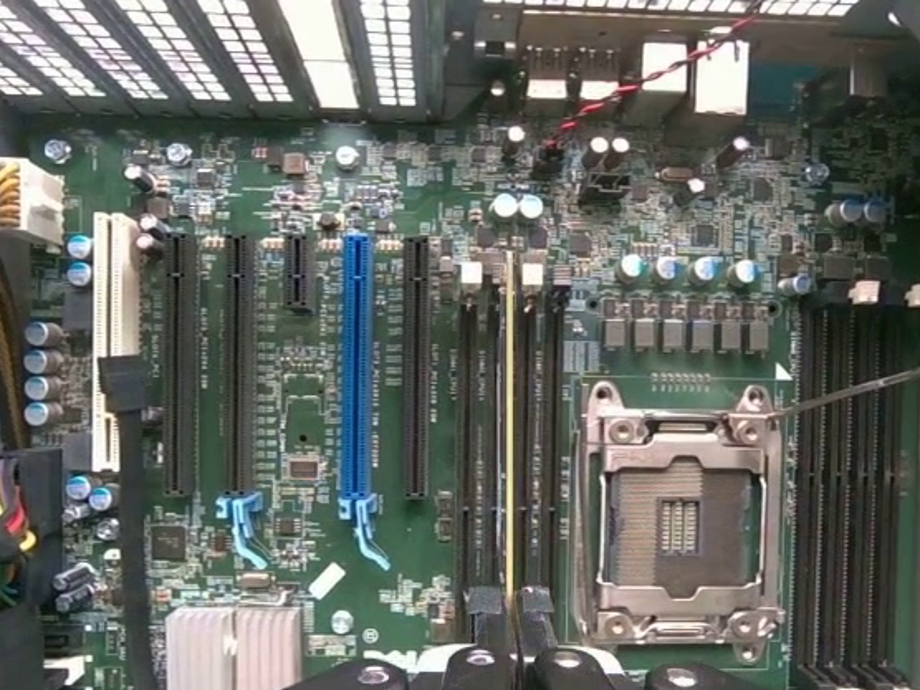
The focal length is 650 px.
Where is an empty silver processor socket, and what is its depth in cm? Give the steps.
Location: (680, 512)
Edge pixels: (675, 642), (683, 410)
Size in the image = √((683 - 675)² + (642 - 410)²) = 232 px
Real size ≈ 8.3 cm
Distance from the camera = focal length · real size / size in the image = 650 · 8.3 / 232 = 23.3 cm
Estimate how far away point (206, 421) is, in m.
0.230
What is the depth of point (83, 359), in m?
0.228
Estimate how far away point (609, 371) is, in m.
0.236
